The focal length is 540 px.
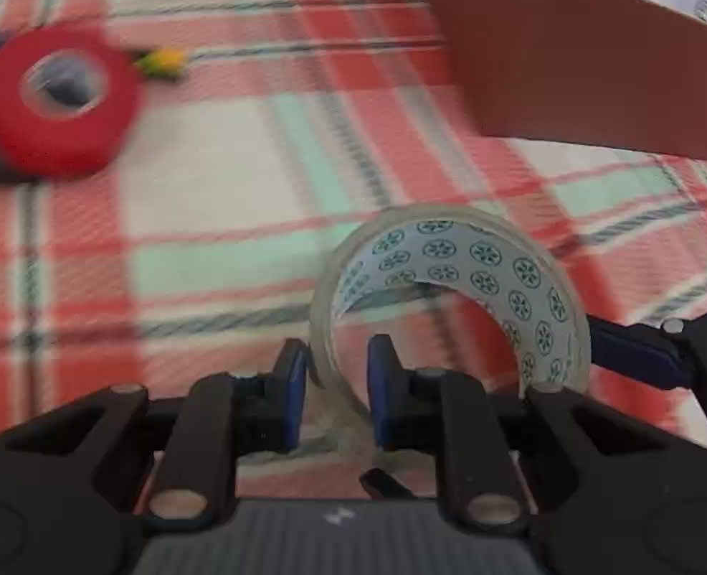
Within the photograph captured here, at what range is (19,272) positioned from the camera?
178 mm

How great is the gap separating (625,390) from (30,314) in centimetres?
23.8

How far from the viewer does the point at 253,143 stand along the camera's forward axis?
236 millimetres

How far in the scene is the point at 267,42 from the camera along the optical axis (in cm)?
27.7

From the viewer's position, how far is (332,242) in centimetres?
21.6

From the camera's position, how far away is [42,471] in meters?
0.064

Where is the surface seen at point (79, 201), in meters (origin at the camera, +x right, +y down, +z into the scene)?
(-0.114, -0.034, 0.200)

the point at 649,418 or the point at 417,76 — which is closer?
the point at 649,418

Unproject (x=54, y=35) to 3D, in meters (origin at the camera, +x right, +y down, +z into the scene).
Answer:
(-0.132, -0.107, 0.189)

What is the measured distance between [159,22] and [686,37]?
0.292 metres

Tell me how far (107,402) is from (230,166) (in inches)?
6.27

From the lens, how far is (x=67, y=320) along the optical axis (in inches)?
6.84

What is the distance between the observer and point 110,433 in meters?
0.077

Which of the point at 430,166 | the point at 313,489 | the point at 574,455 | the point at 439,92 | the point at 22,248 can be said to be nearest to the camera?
the point at 574,455

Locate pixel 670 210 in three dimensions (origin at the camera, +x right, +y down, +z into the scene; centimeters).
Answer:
(18.6, -4.0, 27.2)

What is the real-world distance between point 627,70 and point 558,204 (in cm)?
7.9

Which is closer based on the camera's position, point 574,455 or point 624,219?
point 574,455

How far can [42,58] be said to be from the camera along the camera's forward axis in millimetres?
184

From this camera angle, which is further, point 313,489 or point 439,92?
point 439,92

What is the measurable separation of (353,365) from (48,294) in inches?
4.59

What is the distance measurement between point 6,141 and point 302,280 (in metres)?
0.134

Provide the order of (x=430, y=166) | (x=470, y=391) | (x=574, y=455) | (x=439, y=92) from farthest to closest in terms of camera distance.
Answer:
(x=439, y=92) > (x=430, y=166) > (x=470, y=391) > (x=574, y=455)

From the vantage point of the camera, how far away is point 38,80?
0.182m
